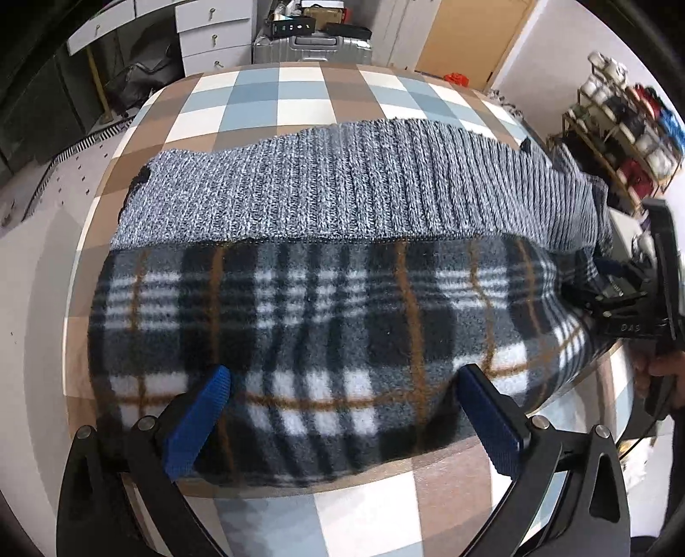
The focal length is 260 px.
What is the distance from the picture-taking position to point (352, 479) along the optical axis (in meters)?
0.136

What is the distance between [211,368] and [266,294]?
40 mm

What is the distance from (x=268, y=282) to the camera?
110mm

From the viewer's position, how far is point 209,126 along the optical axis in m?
0.196

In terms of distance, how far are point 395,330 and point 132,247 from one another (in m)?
0.135

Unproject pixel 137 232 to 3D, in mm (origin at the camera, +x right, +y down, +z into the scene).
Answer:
(-108, -32, 106)

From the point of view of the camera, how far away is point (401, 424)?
99 mm

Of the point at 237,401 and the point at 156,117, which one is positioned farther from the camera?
the point at 156,117

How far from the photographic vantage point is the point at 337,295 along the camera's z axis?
11.3 cm

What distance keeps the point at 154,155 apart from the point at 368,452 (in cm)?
27.6

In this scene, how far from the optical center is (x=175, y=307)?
101 millimetres

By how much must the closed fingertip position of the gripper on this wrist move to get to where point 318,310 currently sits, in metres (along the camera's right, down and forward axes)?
(-0.009, -0.027, -0.020)

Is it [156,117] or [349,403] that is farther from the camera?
[156,117]

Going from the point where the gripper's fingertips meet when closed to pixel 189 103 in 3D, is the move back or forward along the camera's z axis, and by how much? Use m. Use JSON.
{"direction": "forward", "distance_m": 0.078}

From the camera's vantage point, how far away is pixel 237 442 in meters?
0.093

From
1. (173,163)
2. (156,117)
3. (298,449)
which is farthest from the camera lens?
(156,117)

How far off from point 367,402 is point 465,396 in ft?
0.136

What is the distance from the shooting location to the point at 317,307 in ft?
0.364

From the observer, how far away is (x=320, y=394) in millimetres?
94

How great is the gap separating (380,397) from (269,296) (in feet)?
0.202

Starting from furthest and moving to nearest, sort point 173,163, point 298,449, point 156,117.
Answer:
1. point 156,117
2. point 173,163
3. point 298,449

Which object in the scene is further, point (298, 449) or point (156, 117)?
point (156, 117)

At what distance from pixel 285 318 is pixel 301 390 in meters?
0.030

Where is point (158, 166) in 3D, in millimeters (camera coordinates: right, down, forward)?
(-115, -80, 123)

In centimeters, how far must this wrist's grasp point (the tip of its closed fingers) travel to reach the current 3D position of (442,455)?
10.7

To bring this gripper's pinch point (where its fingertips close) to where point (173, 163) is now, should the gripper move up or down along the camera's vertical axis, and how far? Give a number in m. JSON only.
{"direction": "up", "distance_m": 0.116}

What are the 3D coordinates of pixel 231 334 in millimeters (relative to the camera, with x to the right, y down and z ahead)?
(-46, 18, 104)
